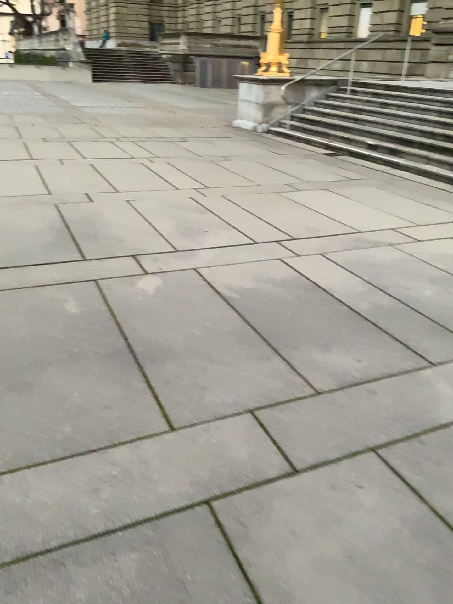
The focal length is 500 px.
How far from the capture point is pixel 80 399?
2.28 metres

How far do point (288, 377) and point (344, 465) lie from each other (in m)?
0.63

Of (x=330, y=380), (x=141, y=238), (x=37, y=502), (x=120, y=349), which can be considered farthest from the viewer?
(x=141, y=238)

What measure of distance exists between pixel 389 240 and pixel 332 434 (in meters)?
2.91

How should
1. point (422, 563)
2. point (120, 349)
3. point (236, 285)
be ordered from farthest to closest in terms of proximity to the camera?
point (236, 285) > point (120, 349) > point (422, 563)

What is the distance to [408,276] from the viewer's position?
12.6 ft

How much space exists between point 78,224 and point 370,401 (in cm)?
319

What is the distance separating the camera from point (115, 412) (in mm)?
2197

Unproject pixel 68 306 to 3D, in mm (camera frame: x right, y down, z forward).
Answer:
(-978, 71, 3113)

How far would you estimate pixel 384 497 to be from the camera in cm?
183

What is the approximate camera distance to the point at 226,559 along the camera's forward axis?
5.15ft

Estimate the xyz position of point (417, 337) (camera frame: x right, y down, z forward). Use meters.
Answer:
(1.14, 0.25, 2.96)

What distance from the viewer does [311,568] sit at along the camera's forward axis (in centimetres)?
155

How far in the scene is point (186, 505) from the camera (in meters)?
1.75

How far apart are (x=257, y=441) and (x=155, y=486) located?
47 centimetres

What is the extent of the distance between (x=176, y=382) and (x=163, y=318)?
67 cm

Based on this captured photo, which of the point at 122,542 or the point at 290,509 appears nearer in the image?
the point at 122,542

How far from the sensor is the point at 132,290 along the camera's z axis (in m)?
3.38

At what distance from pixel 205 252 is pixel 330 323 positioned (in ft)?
4.60

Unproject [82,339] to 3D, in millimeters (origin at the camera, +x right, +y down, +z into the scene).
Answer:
(-789, 245, 2760)

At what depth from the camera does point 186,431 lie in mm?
2107

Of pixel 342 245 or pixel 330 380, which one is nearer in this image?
pixel 330 380

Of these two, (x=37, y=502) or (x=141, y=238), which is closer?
(x=37, y=502)
